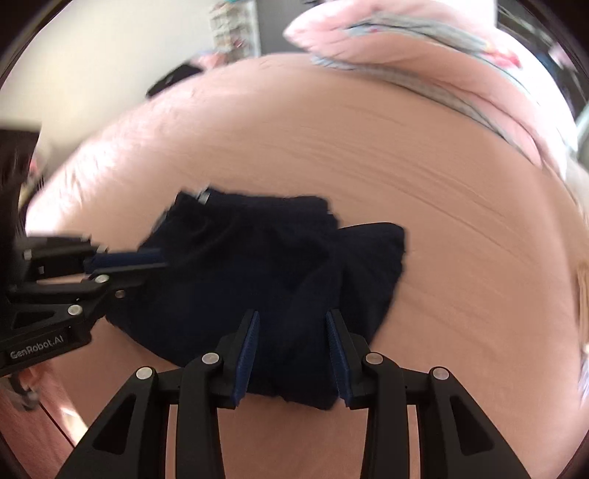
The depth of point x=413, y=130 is 27 cm.
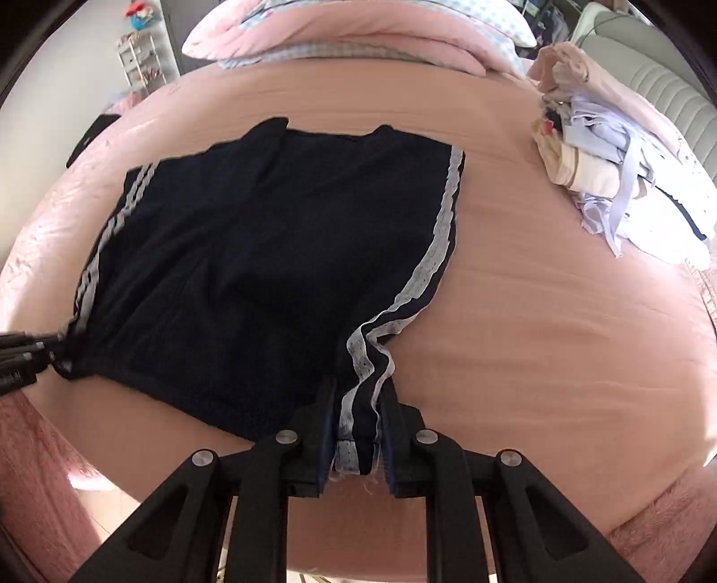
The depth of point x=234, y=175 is 19 cm.
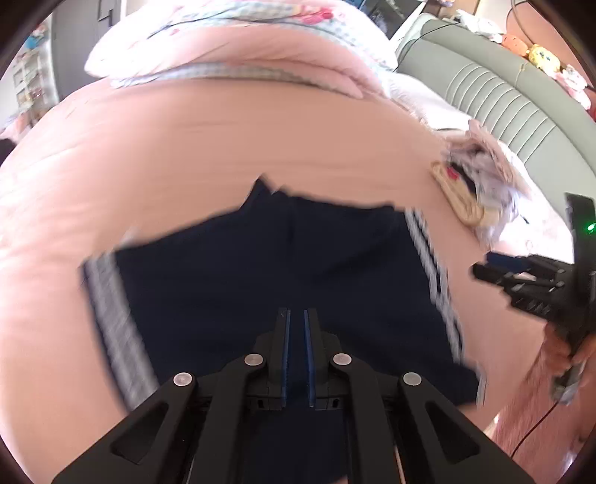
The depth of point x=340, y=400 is 6 cm.
